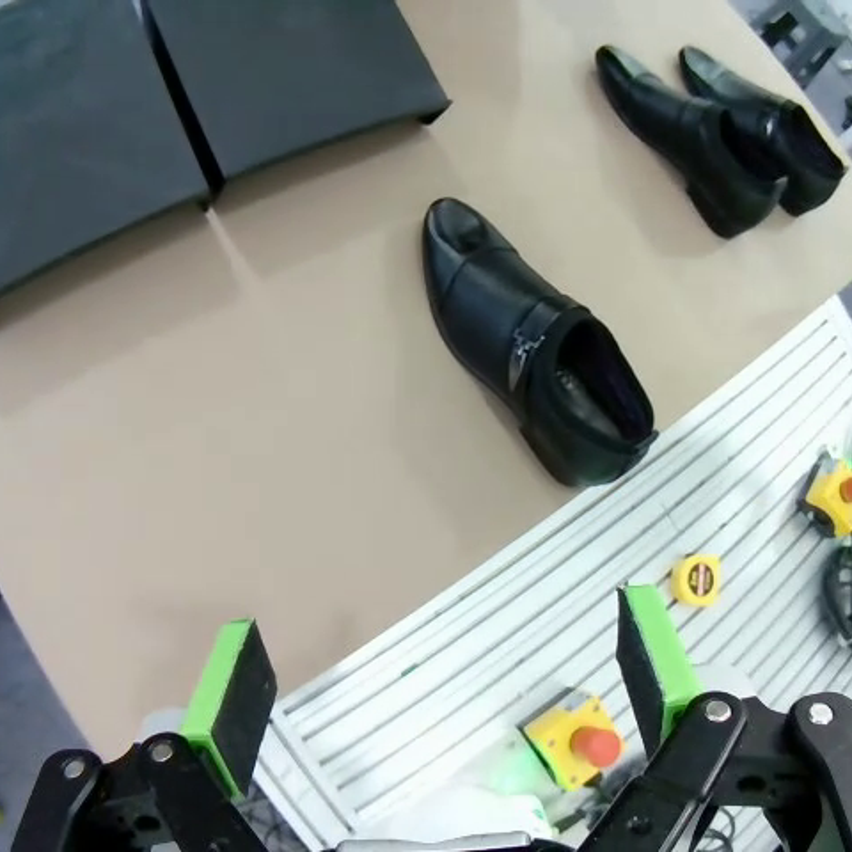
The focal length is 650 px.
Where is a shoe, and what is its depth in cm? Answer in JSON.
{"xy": [533, 345], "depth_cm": 46.5}
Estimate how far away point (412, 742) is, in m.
0.586
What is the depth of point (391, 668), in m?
0.601
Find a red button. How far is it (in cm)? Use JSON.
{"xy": [597, 744], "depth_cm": 53.5}
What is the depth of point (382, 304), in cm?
52.5
